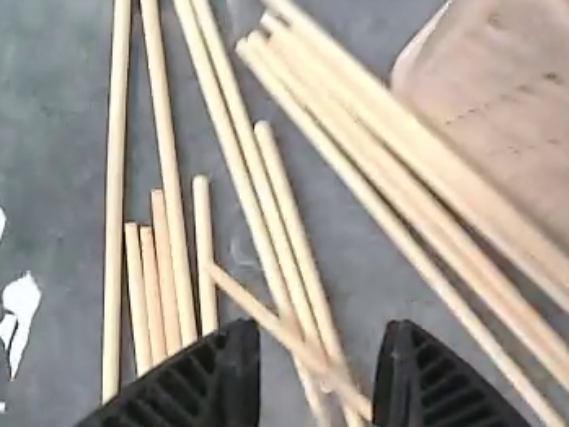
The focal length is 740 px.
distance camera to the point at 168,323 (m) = 0.268
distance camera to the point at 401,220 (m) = 0.271
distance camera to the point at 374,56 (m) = 0.270
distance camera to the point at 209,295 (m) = 0.267
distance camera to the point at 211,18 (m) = 0.269
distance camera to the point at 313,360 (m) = 0.271
